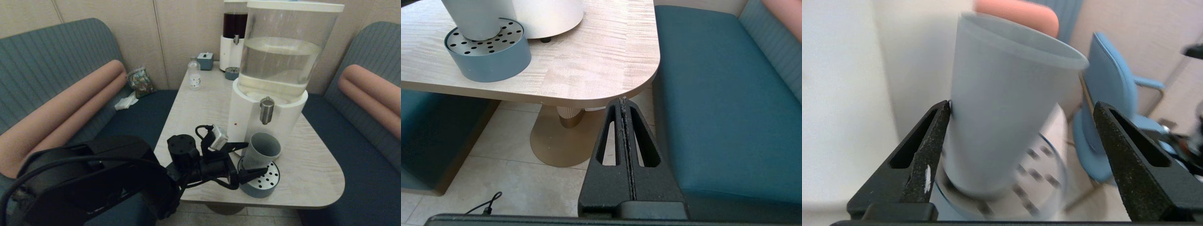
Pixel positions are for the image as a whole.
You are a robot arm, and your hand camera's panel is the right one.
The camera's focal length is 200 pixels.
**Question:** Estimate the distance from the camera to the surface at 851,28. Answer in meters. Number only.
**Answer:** 0.105

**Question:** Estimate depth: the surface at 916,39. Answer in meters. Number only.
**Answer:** 0.128

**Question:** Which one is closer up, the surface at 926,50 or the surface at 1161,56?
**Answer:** surface at 926,50

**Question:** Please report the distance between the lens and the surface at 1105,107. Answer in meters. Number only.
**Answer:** 0.123

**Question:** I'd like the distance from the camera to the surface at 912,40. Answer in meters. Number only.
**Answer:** 0.126

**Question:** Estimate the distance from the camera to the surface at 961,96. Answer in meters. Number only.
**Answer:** 0.119

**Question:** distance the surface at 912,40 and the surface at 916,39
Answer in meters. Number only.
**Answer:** 0.002

